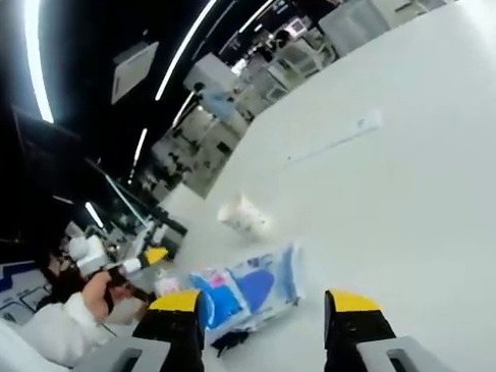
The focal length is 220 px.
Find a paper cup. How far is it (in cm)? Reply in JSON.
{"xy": [241, 216], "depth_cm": 37.6}
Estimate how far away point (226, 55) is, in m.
3.173
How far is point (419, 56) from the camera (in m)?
0.320
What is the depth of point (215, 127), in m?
4.464
